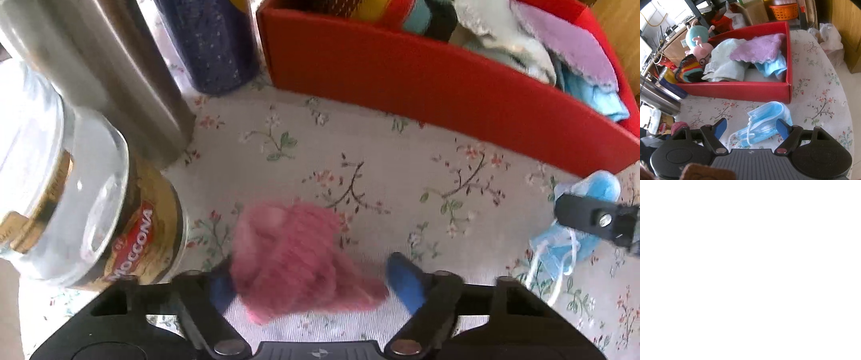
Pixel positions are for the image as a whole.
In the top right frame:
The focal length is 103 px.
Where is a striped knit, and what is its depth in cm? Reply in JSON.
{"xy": [688, 68], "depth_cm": 18.9}
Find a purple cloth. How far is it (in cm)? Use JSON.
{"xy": [759, 48], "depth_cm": 17.6}
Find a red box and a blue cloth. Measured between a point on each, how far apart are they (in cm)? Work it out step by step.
Red box: pixel (736, 90), depth ≈ 16.8 cm
Blue cloth: pixel (772, 68), depth ≈ 15.7 cm
Difference in the image plane ≈ 6.8 cm
Depth difference = 16.8 - 15.7 = 1.1 cm
Total distance = √(difference in the image plane² + depth difference²) = √(6.8² + 1.1²) = 6.9 cm
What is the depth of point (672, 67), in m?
0.71
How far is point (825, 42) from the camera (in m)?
0.34
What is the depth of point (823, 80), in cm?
16.9
